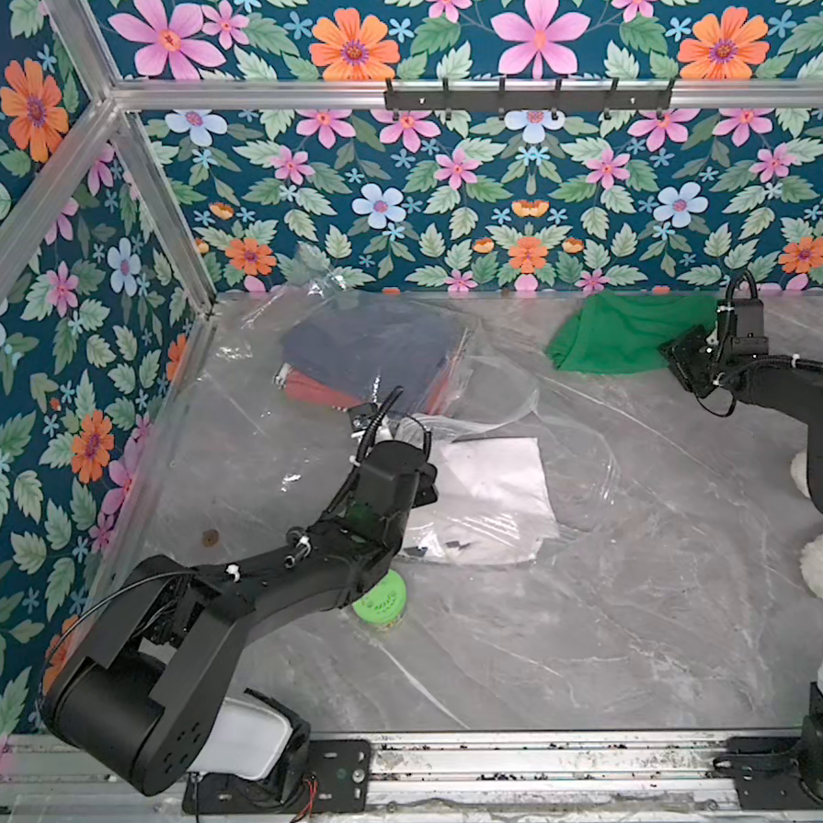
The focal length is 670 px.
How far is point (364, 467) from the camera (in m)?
0.695
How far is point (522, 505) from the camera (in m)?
0.952
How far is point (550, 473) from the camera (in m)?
0.994
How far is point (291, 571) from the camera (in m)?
0.556
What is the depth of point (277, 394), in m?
1.049
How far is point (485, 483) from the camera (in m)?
0.959
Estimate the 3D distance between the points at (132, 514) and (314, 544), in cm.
53.9
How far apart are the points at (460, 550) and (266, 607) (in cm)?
41.7
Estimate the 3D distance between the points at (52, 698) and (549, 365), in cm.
81.1
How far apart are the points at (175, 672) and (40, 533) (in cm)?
53.4
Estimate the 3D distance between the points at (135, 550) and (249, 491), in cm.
16.6
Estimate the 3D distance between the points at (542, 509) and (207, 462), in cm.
50.5
